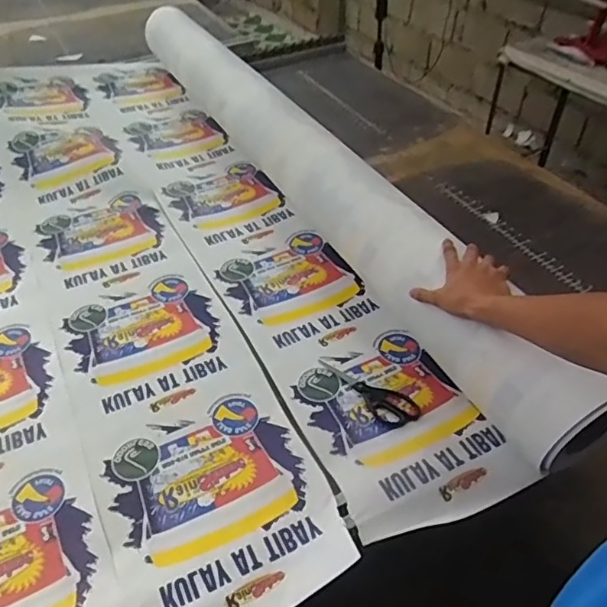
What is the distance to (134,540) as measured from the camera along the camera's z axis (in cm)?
71.2

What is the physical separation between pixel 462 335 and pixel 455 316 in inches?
1.12

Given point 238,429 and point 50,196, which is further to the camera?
point 50,196

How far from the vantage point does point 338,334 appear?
99.7cm

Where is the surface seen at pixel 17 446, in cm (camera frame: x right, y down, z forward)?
(-45.8, 22.9, 82.8)

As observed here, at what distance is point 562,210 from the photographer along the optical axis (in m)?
1.221

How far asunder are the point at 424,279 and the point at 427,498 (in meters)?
0.334

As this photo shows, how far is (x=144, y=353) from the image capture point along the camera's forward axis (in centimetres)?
97.3

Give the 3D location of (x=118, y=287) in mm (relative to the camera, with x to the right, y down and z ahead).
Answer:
(-389, -32, 1116)

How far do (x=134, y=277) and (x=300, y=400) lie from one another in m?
0.482

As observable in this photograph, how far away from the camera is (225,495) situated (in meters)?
0.761

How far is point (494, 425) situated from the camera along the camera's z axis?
31.67 inches

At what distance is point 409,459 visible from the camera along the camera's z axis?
0.781 m

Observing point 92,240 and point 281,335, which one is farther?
point 92,240

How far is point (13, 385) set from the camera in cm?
91.8

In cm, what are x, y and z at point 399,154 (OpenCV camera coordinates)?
(24.7, -38.2, 142.5)

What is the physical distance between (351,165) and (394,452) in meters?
0.585

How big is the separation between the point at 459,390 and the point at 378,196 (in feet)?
1.220

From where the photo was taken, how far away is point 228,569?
2.199ft

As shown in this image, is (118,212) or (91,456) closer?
(91,456)

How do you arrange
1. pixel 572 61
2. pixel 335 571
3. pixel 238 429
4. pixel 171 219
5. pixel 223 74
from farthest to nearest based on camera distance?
pixel 572 61 > pixel 223 74 > pixel 171 219 > pixel 238 429 > pixel 335 571

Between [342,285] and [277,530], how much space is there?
21.21 inches

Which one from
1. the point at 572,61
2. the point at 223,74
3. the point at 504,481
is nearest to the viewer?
the point at 504,481
